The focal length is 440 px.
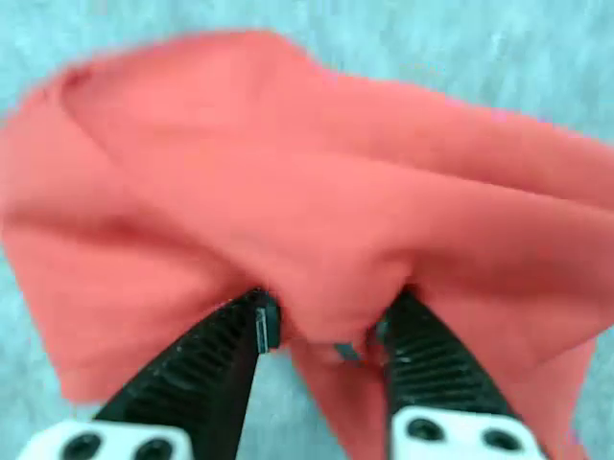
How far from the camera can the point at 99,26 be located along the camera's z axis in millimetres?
152

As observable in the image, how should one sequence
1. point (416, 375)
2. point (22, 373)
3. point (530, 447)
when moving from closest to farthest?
1. point (530, 447)
2. point (416, 375)
3. point (22, 373)

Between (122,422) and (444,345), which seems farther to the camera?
(444,345)

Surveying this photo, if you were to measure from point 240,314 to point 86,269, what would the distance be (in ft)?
0.182

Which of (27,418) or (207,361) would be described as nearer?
(207,361)

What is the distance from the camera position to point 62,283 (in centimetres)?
13.7

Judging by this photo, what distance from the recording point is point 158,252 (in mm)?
136

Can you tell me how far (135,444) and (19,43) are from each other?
0.477ft

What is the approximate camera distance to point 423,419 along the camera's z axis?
7.4cm

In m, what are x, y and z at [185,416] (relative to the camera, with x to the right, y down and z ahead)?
(-0.020, 0.036, 0.082)

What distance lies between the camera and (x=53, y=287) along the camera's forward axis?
13.7 centimetres

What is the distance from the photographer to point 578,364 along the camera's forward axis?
148 millimetres

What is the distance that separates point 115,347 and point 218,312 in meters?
0.044

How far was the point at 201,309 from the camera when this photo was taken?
0.139m

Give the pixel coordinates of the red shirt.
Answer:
(287, 173)

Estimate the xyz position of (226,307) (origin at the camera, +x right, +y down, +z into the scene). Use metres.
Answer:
(-0.019, 0.022, 0.119)

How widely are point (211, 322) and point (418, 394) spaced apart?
53 millimetres

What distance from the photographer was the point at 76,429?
73mm
